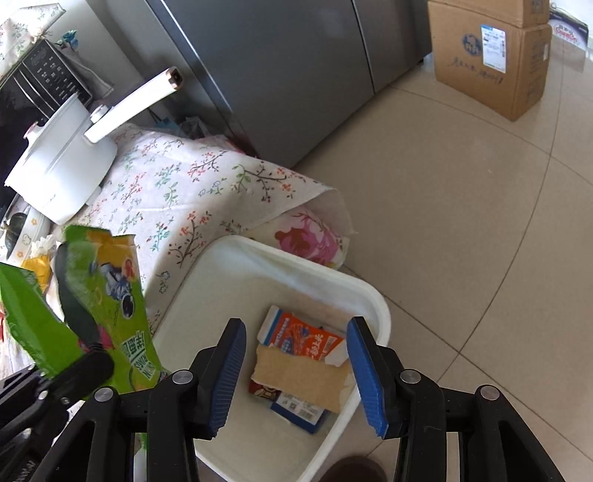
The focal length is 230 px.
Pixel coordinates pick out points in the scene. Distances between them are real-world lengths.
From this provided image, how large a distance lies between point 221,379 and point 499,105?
944 mm

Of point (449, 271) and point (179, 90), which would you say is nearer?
point (449, 271)

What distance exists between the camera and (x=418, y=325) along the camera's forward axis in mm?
410

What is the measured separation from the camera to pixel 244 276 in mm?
341

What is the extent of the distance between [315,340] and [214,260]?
209 mm

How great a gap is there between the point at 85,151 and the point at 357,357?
1.736 ft

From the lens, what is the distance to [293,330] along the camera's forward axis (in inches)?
16.24

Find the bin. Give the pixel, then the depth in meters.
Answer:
[280,255], 0.263 meters

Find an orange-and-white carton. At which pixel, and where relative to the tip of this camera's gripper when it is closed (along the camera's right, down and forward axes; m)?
[300, 341], offset (0.004, 0.110, 0.274)

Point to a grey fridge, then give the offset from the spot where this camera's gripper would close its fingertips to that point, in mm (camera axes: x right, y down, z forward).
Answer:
[277,74], offset (-40, -386, 322)

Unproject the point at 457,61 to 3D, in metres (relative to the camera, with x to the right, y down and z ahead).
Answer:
(0.503, -0.590, 0.566)

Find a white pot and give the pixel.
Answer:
[62,167]

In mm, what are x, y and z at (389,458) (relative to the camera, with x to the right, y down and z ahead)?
(154, 349, 321)

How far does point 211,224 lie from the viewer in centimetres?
26.2

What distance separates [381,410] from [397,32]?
36.70 inches

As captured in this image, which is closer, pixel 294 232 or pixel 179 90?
pixel 294 232

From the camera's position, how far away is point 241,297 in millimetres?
362

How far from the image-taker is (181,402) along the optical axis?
0.071 meters

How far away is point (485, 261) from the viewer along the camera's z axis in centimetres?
41.6

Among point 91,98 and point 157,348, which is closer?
point 157,348

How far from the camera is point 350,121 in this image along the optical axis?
69.4 centimetres

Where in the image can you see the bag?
(107, 297)
